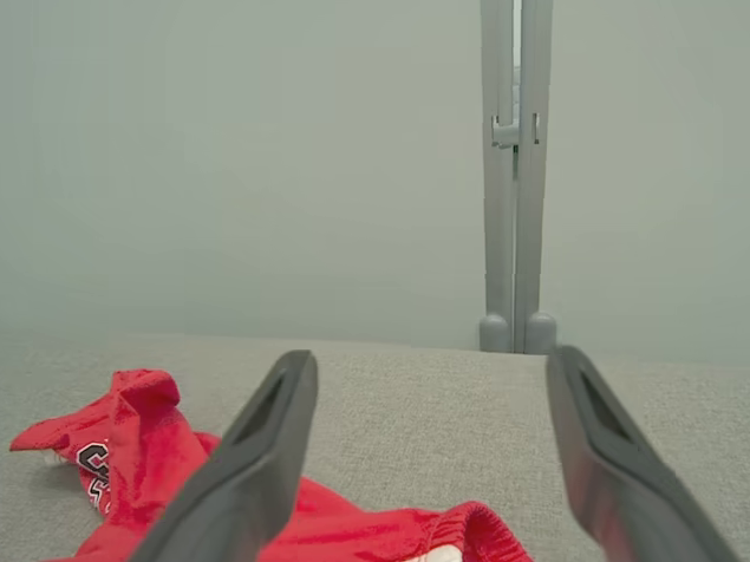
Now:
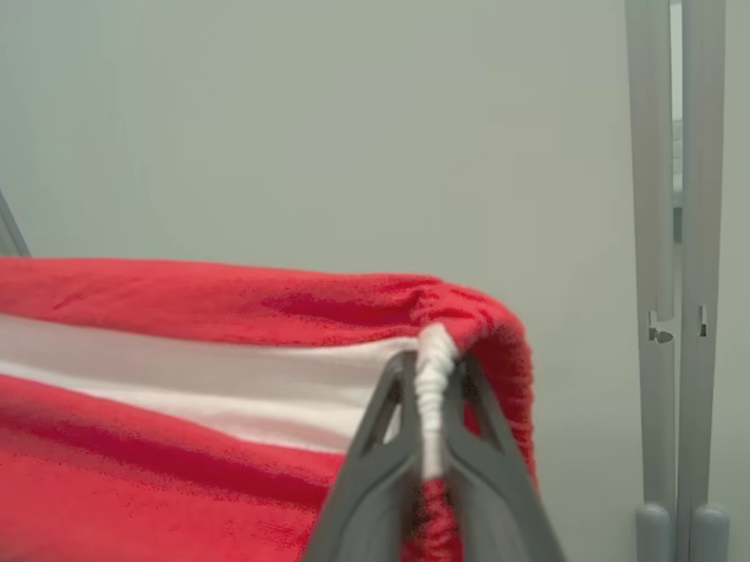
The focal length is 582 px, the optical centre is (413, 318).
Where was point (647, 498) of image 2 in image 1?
[489, 310]
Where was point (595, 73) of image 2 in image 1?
out of view
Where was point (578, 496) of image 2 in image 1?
[430, 319]
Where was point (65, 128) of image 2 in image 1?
out of view
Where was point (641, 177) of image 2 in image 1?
out of view
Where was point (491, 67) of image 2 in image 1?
out of view
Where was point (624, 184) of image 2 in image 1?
out of view
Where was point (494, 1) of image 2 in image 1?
out of view
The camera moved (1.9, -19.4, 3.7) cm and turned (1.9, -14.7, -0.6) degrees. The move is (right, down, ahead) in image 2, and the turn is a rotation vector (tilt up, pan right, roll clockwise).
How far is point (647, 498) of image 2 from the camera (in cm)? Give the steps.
Same point in image 1: (489, 310)
Lens distortion: small
Without the rotation = (489, 310) rotated by (-1.9, 14.7, 0.6) degrees = (650, 331)
Shift in y = 331 - 498 = -167 px
Pixels from centre = 331 - 318 = 13 px
Depth = (focal length · move down - pixels from centre · move ahead) / shift = (582 · (-19.4) - 13 · 3.7) / (-167) = (-11290.8 - 48.1) / (-167) = -11338.9 / (-167) = 67.9 cm
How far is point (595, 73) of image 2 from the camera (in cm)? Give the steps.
Same point in image 1: out of view, so can't triangulate
Depth ≈ 51.5 cm
